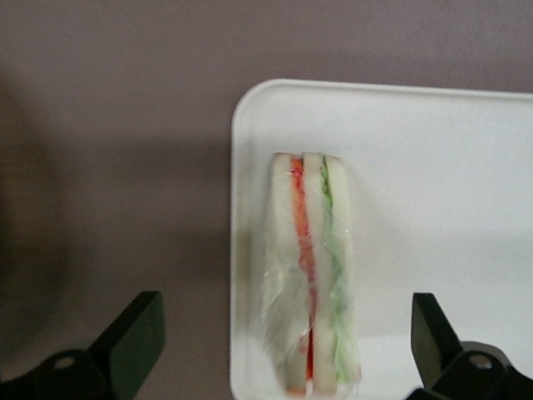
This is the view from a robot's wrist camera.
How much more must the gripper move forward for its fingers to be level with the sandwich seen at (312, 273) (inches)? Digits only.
3.4
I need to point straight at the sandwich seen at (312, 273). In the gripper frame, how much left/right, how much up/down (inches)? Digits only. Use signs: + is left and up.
(-0.3, -1.1)
